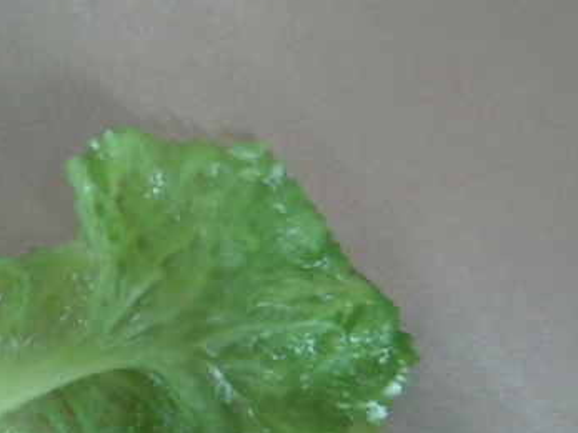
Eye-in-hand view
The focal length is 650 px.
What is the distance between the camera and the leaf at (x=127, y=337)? 14.5 cm or so.
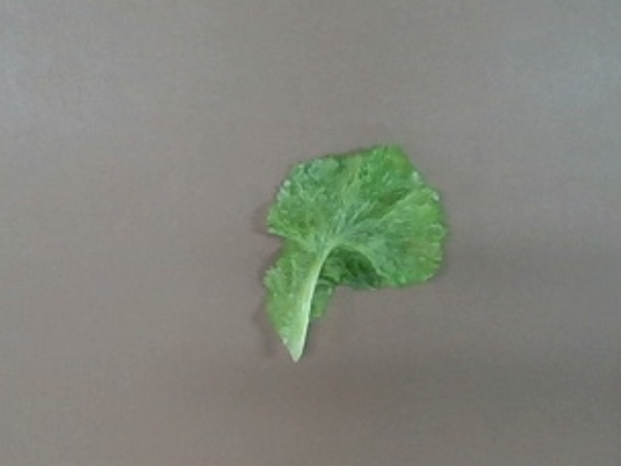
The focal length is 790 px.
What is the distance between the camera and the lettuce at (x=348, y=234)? 60.7 cm or so.
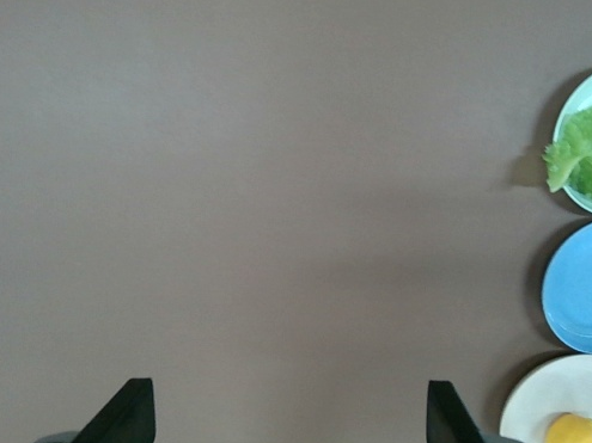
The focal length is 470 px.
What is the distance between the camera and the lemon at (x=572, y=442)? 62.8 cm or so.
